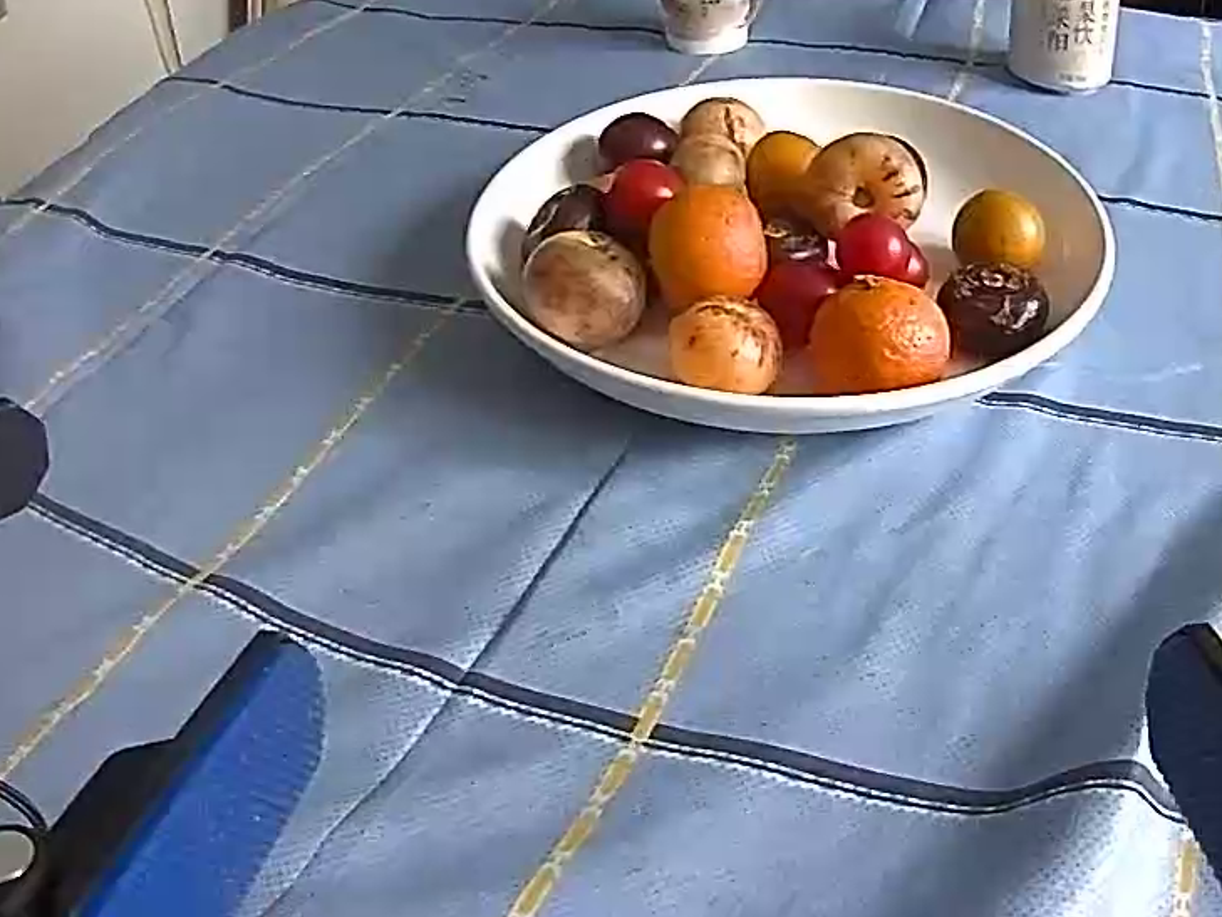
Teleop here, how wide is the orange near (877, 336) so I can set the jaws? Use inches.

About 1.8 inches, judging by the image.

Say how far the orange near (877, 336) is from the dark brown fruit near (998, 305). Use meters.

Just about 0.057 meters.

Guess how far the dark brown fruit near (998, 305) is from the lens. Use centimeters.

35.9 centimeters.

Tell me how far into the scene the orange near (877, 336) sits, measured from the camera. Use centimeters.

About 33.0 centimeters.

